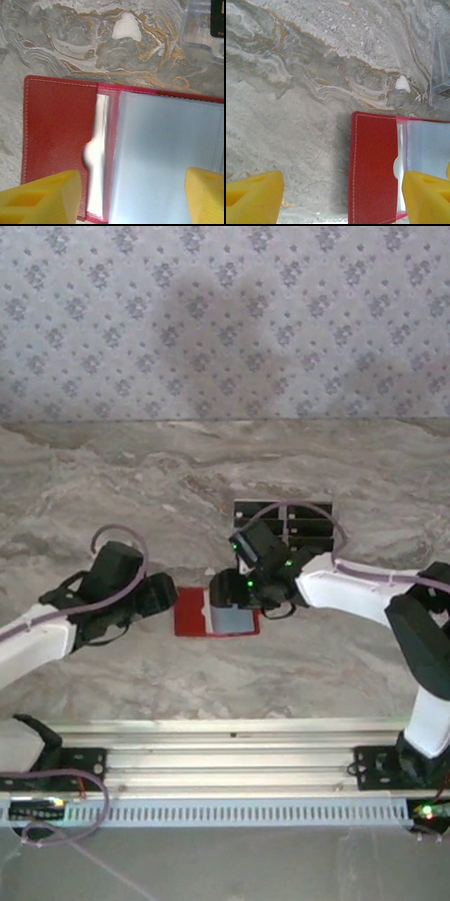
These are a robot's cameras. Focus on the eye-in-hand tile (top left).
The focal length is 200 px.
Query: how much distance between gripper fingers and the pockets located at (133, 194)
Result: 0.049 meters
